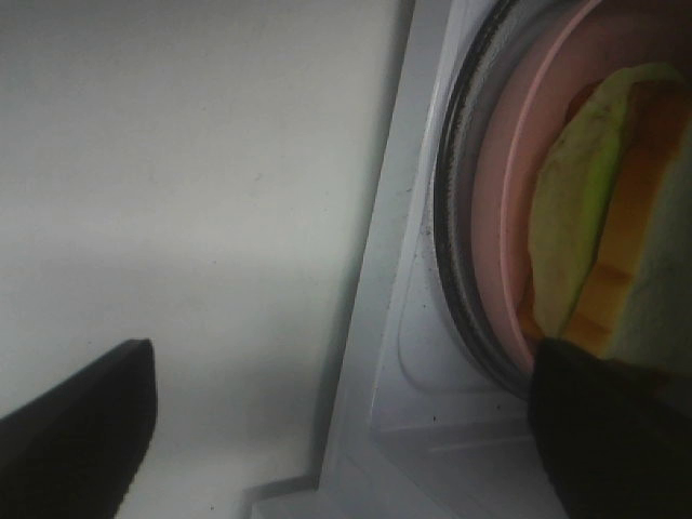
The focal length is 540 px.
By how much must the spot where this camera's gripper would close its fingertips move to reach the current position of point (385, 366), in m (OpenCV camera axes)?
(0.018, 0.026, 0.122)

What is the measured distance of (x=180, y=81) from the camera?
22.6cm

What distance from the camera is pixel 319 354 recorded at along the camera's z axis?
28.3 cm

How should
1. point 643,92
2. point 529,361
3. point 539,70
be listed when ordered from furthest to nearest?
point 643,92
point 529,361
point 539,70

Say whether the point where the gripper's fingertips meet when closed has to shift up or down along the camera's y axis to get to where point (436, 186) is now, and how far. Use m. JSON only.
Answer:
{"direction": "up", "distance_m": 0.054}

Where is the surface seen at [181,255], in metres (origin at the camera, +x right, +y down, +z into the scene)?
(-0.073, 0.007, 0.239)

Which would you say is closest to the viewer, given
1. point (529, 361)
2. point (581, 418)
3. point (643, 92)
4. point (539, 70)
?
point (581, 418)

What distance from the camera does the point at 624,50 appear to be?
0.258m

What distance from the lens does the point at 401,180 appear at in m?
0.242

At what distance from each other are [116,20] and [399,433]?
212 millimetres

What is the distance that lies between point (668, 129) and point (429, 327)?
0.138m

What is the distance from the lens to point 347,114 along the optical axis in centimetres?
26.7

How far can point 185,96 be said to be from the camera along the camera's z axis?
0.748ft

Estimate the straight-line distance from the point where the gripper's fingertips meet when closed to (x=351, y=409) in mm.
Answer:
136

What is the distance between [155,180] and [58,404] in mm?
154

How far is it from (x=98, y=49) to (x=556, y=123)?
197 mm

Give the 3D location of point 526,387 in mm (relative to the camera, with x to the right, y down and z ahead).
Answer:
(90, 74, 272)

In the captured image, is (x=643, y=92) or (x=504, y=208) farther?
(x=643, y=92)

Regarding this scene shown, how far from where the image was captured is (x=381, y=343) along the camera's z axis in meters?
0.238

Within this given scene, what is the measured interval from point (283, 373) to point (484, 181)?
0.139m

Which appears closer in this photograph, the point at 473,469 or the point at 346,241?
the point at 473,469

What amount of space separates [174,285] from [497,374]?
6.25 inches

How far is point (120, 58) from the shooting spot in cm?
21.4

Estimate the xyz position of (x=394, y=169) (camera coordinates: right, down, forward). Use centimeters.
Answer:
(2.2, -3.2, 24.8)

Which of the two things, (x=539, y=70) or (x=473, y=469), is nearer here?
(x=539, y=70)

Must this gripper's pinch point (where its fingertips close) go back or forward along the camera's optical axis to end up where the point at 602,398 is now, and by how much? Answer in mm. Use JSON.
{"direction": "back", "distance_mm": 27}

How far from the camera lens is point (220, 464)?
0.867 feet
